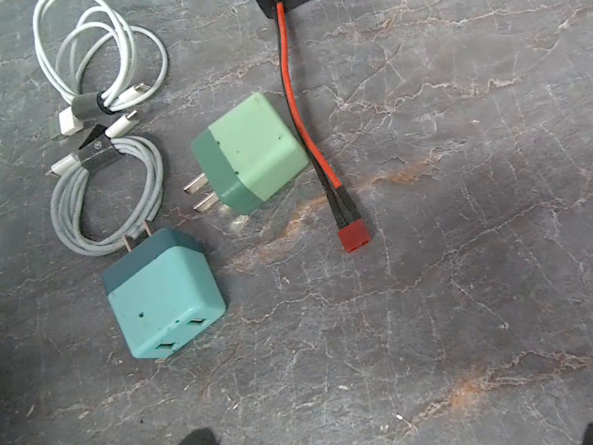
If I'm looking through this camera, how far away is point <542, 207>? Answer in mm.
178 millimetres, roughly.
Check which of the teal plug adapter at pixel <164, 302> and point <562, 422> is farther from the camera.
My answer is the teal plug adapter at pixel <164, 302>.
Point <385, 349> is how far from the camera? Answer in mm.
About 192 millimetres from the camera.
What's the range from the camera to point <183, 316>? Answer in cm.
The camera is 21.1 centimetres from point <183, 316>.
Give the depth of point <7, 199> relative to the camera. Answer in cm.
That's 32.0 centimetres.
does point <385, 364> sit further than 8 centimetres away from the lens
Yes.
